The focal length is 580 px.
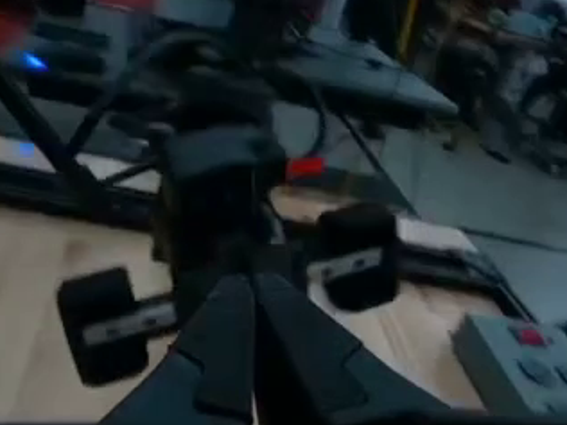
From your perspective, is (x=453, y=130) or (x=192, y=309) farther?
(x=453, y=130)

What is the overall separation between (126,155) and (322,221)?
21.35 inches

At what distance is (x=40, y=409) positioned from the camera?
0.40 m

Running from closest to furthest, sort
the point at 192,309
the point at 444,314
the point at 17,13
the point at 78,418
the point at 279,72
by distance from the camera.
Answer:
the point at 192,309 < the point at 78,418 < the point at 444,314 < the point at 279,72 < the point at 17,13

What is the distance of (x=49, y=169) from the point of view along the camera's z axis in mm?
677

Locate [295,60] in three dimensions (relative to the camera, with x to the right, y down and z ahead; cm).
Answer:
(1.6, -26.4, 101.9)

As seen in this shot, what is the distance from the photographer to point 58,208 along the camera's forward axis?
0.62 meters

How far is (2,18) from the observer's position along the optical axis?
7.258ft

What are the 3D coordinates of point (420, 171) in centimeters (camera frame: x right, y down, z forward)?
(80.7, -25.3, 371.8)

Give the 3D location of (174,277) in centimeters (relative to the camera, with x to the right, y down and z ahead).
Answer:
(-5.7, 3.4, 29.8)

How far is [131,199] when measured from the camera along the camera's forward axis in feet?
2.19

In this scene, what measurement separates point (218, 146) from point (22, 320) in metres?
0.28

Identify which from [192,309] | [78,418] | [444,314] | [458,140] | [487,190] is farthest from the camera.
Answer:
[458,140]

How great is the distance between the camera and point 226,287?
95mm

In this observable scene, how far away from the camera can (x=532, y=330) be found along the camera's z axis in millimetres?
636

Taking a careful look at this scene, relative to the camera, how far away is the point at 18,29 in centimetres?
224.3

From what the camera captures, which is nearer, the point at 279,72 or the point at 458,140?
the point at 279,72

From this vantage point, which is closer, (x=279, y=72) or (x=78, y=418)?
(x=78, y=418)

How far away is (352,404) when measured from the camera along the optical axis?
0.06 m

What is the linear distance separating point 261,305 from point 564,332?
0.67 meters

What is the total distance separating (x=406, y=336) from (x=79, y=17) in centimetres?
95.9

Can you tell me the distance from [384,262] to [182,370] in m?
0.28
